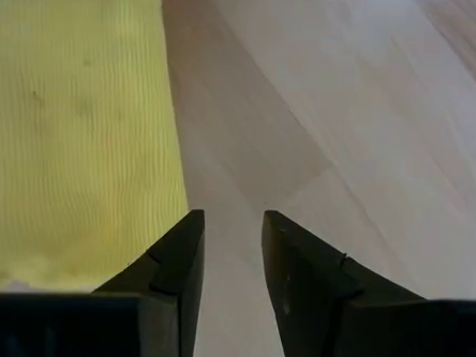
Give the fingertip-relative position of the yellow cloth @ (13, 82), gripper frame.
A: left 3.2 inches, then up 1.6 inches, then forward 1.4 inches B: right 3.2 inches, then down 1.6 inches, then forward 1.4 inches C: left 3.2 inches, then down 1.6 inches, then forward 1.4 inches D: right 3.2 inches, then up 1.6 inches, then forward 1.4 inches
A

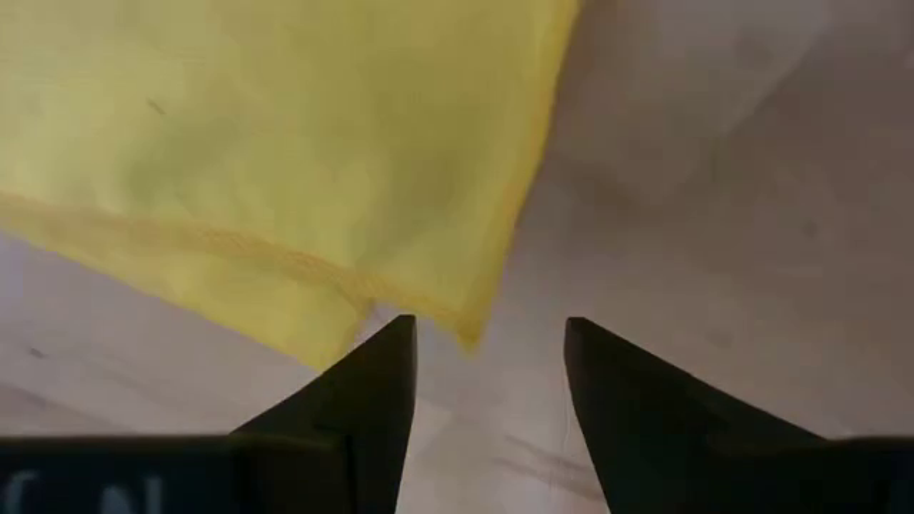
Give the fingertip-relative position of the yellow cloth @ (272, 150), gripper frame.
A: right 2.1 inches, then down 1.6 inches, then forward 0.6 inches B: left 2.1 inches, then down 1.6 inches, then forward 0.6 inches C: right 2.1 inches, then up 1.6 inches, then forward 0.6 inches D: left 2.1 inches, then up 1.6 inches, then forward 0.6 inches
D

